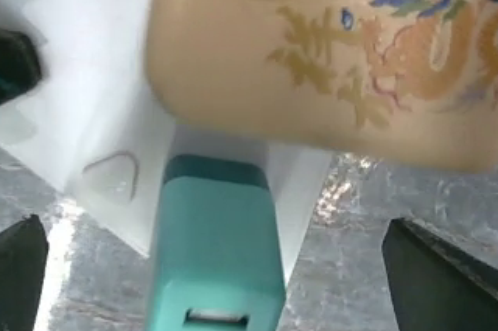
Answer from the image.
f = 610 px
How far must the fingertips go to be at the teal plug, in meters? Tell me briefly.

The Euclidean distance from the gripper fingertips to the teal plug is 0.030 m.

